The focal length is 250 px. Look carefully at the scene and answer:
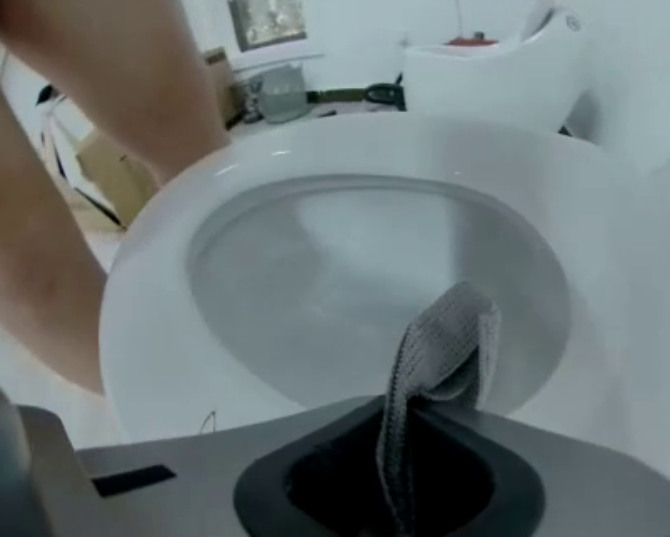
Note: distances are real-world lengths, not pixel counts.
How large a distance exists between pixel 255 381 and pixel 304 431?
0.202 ft

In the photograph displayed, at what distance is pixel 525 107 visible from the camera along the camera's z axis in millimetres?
576

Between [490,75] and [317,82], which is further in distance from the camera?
[317,82]

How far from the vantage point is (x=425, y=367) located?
101mm

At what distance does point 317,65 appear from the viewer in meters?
1.502

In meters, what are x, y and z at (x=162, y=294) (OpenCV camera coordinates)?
(-0.128, 0.018, 0.178)

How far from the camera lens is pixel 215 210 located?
0.242m

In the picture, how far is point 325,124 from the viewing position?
26.5 cm

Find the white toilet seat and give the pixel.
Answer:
(640,341)

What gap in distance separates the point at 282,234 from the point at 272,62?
198.7 centimetres

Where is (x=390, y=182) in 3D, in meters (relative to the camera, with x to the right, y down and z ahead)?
(0.054, -0.087, 0.242)

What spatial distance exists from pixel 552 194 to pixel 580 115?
1.178m

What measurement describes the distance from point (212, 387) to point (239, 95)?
6.693 feet

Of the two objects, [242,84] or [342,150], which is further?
[242,84]

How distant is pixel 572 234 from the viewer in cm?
12.7

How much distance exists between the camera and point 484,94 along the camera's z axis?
620mm

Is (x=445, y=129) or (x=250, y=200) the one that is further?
(x=250, y=200)

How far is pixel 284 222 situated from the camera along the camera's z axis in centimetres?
29.2
